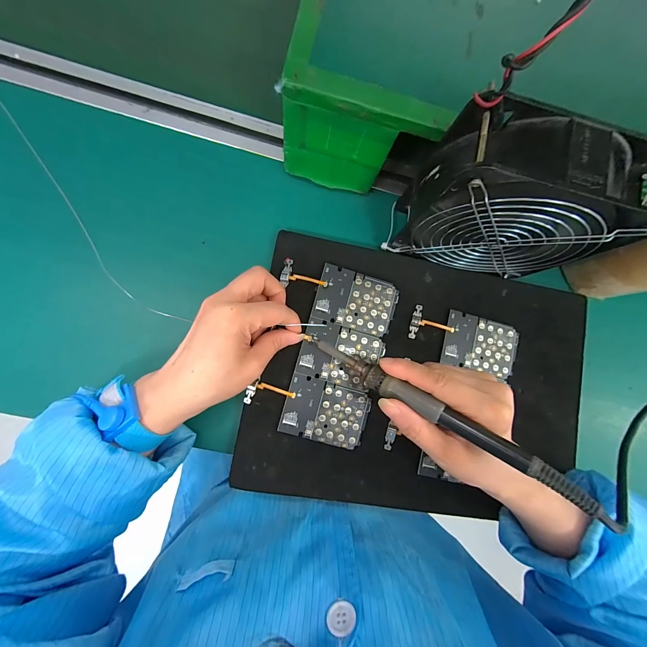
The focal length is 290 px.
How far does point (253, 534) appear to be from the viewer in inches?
9.99

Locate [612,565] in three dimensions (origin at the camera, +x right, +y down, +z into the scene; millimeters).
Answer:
(211, 177, 210)

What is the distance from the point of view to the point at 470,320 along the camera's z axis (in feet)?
0.983

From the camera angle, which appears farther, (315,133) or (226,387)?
(315,133)

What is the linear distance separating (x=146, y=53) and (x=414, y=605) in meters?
0.838

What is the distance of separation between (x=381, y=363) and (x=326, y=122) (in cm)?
19.4

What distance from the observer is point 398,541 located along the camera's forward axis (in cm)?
27.9

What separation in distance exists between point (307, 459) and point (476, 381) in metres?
0.165

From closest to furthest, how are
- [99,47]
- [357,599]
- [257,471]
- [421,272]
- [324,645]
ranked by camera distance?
[324,645]
[357,599]
[257,471]
[421,272]
[99,47]

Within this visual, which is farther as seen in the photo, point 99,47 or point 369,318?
point 99,47

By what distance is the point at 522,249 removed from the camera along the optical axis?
9.67 inches

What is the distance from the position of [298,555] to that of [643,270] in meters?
0.393

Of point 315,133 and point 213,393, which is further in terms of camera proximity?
point 315,133

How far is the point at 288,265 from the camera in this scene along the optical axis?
11.22 inches

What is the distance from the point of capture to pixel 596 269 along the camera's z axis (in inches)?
11.78

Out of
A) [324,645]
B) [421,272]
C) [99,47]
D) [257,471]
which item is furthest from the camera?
[99,47]

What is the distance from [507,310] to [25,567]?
1.489 ft

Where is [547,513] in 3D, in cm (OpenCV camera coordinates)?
(17.4, 14.7, 22.3)

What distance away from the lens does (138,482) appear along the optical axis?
202 millimetres

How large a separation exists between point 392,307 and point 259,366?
0.144m

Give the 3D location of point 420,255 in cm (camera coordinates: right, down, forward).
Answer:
(10.0, -7.0, 29.5)

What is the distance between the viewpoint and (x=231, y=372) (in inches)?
8.41

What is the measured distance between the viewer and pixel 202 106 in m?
0.297
